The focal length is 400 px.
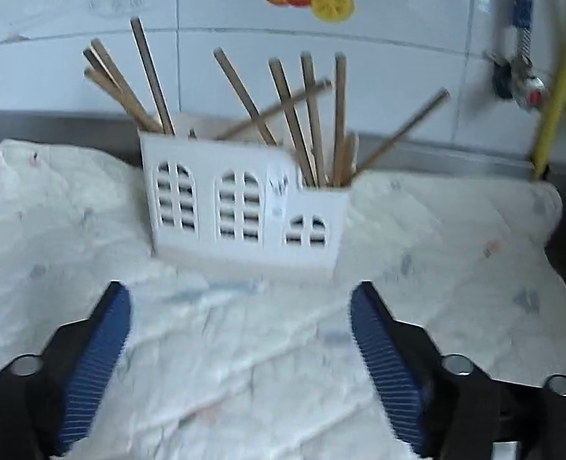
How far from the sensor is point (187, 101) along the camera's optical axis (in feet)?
1.465

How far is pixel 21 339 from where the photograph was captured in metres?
0.283

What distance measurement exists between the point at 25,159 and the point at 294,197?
404mm

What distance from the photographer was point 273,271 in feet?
1.260

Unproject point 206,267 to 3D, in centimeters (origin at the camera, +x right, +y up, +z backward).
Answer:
(-7.6, -3.8, -39.0)

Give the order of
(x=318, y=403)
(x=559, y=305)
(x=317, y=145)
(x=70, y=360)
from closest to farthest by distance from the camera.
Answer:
(x=70, y=360) < (x=318, y=403) < (x=317, y=145) < (x=559, y=305)

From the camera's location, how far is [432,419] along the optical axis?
68mm

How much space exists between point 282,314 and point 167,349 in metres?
0.107

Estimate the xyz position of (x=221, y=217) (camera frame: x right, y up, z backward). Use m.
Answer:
(-0.056, 0.011, -0.357)

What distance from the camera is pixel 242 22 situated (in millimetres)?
388

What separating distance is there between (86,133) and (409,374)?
1.634 ft

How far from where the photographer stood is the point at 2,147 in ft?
1.545

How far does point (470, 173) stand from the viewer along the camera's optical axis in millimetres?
421

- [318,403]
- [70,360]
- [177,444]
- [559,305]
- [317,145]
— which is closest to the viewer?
[70,360]

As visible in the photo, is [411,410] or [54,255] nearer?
[411,410]

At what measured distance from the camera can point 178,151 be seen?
32.6cm

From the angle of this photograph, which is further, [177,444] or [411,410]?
[177,444]

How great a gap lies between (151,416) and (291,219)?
0.663 ft

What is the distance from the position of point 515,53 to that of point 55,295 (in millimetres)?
554

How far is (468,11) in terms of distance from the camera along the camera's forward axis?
34.7 cm

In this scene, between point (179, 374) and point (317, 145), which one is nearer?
point (179, 374)

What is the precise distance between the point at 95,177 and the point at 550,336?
0.567 meters

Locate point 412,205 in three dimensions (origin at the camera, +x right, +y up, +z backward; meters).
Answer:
(0.149, 0.025, -0.436)
